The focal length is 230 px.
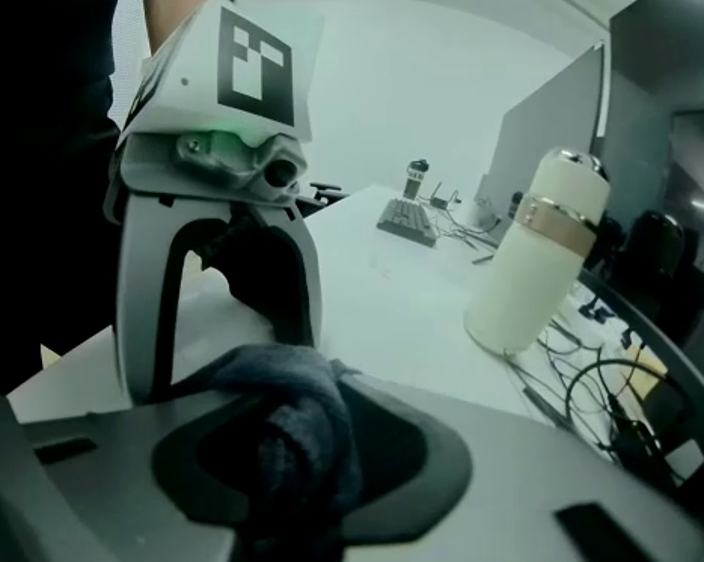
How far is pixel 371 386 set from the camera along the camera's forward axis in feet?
0.254

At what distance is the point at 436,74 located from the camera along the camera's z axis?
5.007 ft

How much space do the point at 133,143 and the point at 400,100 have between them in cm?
228.8

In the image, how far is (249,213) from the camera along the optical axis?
0.125m

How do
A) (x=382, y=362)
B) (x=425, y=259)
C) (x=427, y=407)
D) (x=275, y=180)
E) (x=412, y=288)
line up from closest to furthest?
(x=427, y=407), (x=275, y=180), (x=382, y=362), (x=412, y=288), (x=425, y=259)

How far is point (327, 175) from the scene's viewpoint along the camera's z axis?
6.926 ft

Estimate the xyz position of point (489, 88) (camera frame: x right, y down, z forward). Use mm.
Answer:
(1268, -1625, 1484)

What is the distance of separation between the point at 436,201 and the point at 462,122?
3.855 ft

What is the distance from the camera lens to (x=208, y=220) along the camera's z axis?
0.104 m

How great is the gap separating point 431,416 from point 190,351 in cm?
14.9

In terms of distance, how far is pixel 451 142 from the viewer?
1.745m

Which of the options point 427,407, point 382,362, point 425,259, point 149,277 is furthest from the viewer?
point 425,259

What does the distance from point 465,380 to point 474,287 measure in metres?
0.224

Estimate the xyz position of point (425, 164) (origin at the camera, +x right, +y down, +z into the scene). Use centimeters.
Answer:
(39.1, -58.1, 106.9)

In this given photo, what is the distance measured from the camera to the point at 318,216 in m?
0.470

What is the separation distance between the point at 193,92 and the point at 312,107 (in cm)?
244.5

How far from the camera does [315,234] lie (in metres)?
0.377

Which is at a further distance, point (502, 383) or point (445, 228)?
point (445, 228)

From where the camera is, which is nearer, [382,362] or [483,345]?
[382,362]

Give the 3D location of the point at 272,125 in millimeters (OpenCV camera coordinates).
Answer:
(-42, -87, 105)

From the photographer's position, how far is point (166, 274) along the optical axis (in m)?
0.086

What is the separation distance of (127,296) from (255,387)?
73 mm
